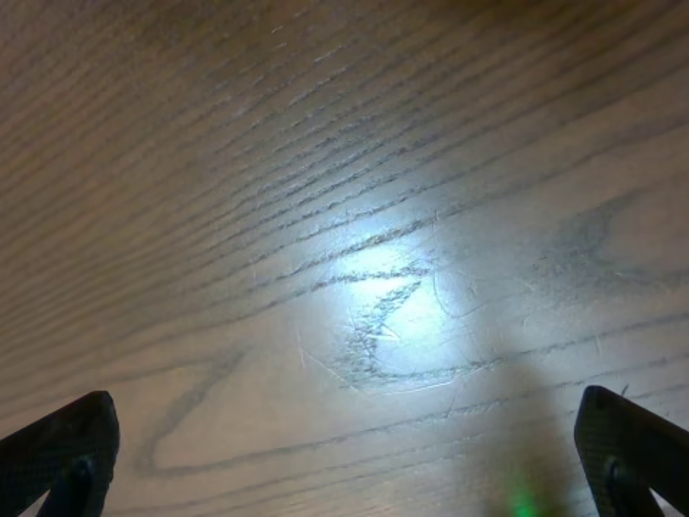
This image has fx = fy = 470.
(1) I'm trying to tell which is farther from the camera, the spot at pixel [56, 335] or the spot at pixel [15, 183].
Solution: the spot at pixel [56, 335]
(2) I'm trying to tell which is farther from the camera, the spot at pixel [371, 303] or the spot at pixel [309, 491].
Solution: the spot at pixel [309, 491]
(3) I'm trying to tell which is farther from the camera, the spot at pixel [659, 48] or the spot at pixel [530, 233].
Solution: the spot at pixel [530, 233]
